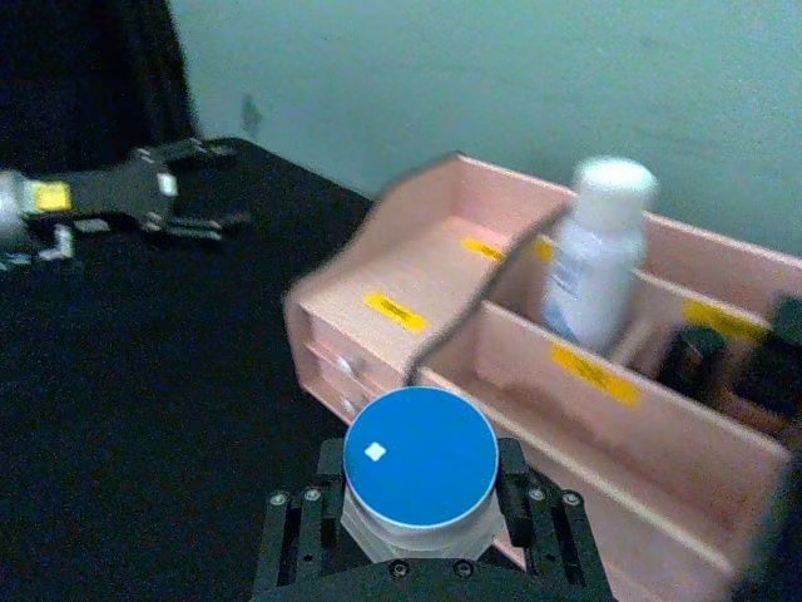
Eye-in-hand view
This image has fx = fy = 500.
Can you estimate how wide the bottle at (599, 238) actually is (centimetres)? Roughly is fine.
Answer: Roughly 4 centimetres.
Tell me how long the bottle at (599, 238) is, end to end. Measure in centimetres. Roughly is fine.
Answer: That's around 10 centimetres.
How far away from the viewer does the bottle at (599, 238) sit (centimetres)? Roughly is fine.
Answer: The camera is 24 centimetres from the bottle at (599, 238).
